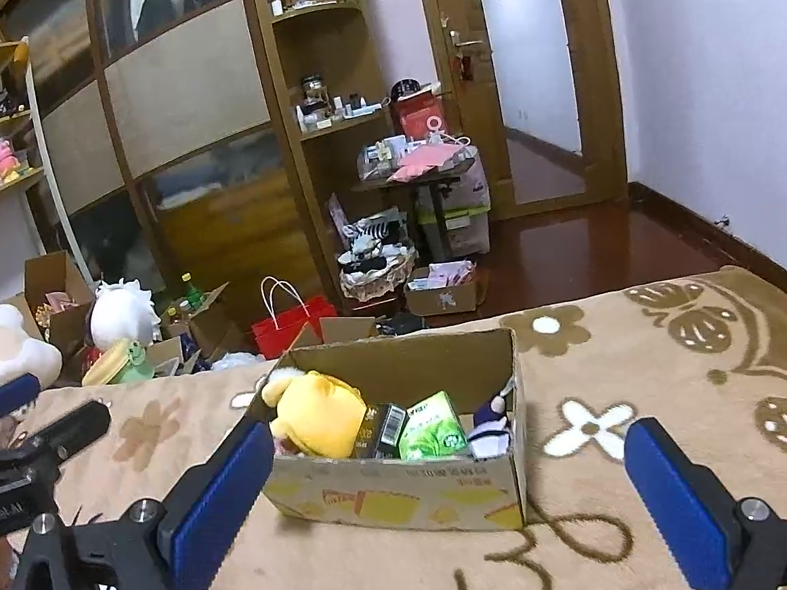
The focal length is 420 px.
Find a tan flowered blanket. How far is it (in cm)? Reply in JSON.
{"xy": [653, 391], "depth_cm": 39.2}
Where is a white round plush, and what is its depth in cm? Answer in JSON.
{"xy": [122, 311], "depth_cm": 90.9}
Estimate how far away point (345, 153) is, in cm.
151.6
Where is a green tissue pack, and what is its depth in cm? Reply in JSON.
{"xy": [435, 426], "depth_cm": 31.8}
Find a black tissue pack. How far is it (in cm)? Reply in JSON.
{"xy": [384, 430], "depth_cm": 31.8}
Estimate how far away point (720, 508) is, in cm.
6.3
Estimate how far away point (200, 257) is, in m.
1.482
